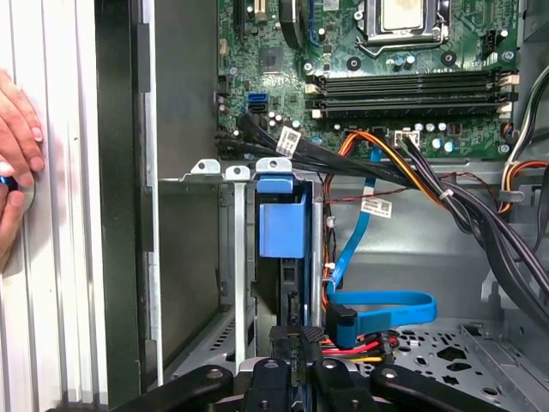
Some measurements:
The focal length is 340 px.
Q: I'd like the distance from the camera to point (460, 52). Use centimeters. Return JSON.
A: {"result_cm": 27.2}
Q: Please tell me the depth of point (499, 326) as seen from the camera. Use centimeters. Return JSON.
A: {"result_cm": 29.1}
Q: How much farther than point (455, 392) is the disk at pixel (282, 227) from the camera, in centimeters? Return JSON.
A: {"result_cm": 7.4}
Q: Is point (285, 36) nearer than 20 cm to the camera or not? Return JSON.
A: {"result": false}
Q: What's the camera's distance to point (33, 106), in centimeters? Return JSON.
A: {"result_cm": 36.8}
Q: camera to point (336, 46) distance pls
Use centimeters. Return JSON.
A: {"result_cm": 28.9}
